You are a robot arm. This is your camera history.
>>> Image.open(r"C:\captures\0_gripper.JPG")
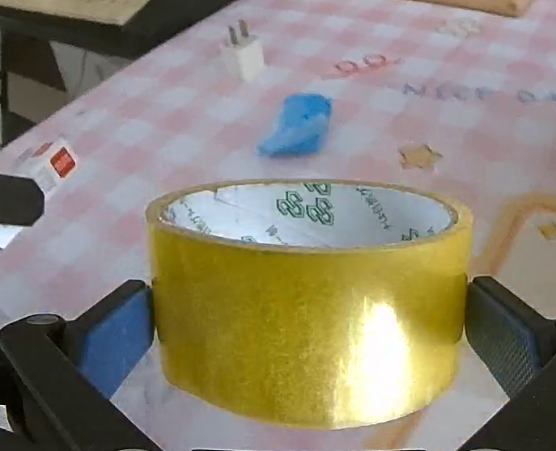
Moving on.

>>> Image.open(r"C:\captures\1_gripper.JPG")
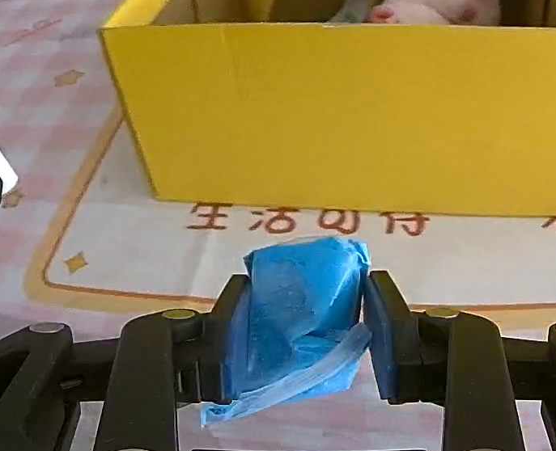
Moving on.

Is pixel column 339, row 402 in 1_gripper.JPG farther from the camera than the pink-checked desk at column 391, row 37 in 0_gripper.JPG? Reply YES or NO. NO
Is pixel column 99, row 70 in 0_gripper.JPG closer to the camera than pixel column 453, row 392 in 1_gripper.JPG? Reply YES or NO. NO
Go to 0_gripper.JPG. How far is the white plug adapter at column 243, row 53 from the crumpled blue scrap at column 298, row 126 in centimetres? 11.6 centimeters
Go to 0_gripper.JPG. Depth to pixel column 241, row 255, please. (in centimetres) 10.0 centimeters
